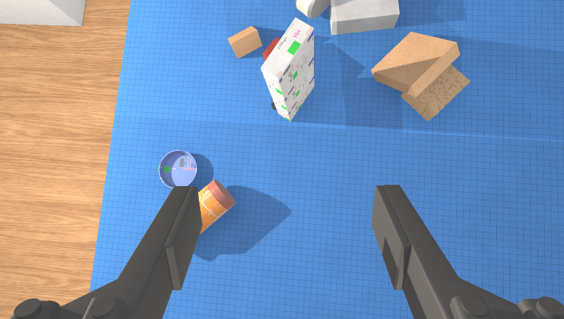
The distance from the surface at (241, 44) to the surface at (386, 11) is 25.1 cm.
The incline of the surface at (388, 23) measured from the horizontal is 90°.
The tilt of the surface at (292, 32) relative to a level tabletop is 0°.
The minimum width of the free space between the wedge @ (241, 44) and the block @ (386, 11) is 12.7 cm.
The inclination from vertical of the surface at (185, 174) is 90°.
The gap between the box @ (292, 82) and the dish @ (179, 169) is 16.7 cm.
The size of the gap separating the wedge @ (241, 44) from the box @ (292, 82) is 9.9 cm.
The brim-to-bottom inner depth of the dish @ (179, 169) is 1.2 cm.
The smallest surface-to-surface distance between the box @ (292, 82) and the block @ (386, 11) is 9.8 cm.
